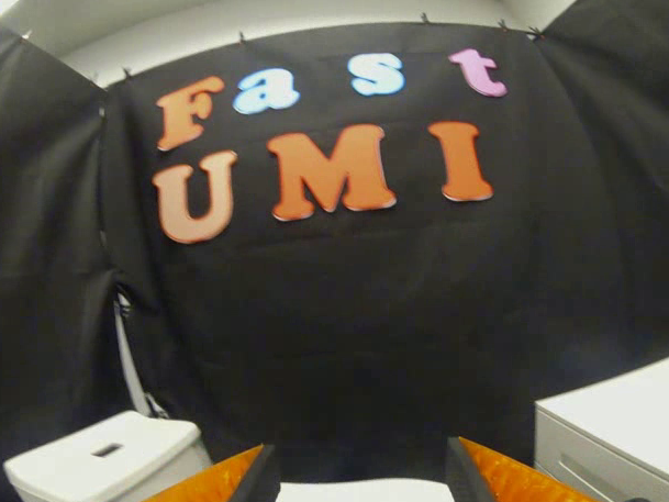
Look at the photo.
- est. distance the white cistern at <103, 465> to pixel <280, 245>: 35.8 inches.
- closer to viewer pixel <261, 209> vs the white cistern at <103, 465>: The white cistern at <103, 465>.
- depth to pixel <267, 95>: 46.8 inches.
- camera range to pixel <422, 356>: 42.6 inches.
